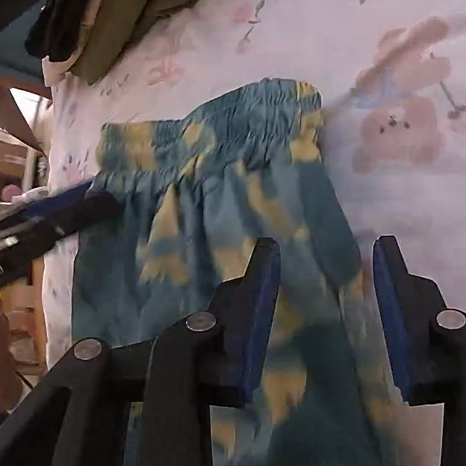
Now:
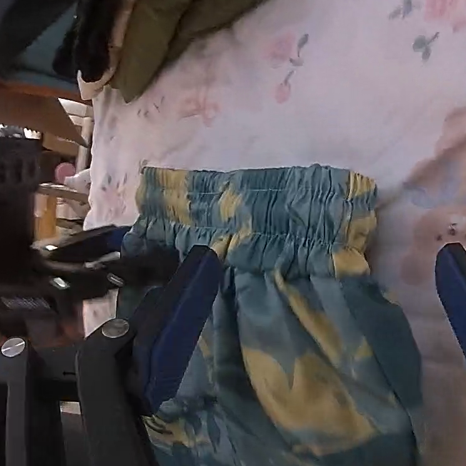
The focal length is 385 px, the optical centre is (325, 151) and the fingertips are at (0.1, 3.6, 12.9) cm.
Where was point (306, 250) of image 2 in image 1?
[266, 142]
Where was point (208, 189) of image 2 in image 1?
[172, 134]
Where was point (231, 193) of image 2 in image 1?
[194, 124]
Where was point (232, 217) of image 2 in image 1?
[197, 141]
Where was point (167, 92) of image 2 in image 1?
[131, 68]
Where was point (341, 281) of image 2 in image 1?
[297, 166]
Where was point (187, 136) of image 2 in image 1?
[151, 100]
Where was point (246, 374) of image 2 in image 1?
[217, 278]
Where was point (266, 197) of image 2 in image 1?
[226, 112]
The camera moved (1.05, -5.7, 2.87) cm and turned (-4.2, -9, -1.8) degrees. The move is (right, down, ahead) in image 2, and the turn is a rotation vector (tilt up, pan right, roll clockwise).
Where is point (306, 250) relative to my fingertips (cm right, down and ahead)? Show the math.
In image 1: (266, 142)
Lens distortion: small
Without the rotation = (266, 142) rotated by (4.2, 9, 1.8) degrees = (328, 113)
Parallax in y = 113 - 250 = -137 px
Pixels from centre = 113 - 151 = -38 px
Depth = (focal length * move down - pixels from centre * move ahead) / parallax = (385 * (-5.7) - (-38) * 2.87) / (-137) = (-2194.5 - (-109.06)) / (-137) = -2085.44 / (-137) = 15.2 cm
Right of the camera = (x - centre x) * depth / focal length = (306 - 325) * 15.2 / 385 = -0.8 cm
Down from the camera = (y - centre y) * depth / focal length = (250 - 151) * 15.2 / 385 = 3.9 cm
From the fingertips = (right, down, depth) - fingertips = (-0.8, 3.9, 15.2) - (0.1, 3.6, 12.9) = (-0.9, 0.3, 2.3) cm
Between the fingers? no
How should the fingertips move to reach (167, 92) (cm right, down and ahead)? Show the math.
In image 1: (131, 68)
Lens distortion: too large to triangulate
Depth: about 31.4 cm
Right of the camera: about -13.8 cm
Down from the camera: about -5.2 cm
From the fingertips = (right, down, depth) - fingertips = (-13.8, -5.2, 31.4) - (0.1, 3.6, 12.9) = (-13.9, -8.8, 18.5) cm
Between the fingers? no
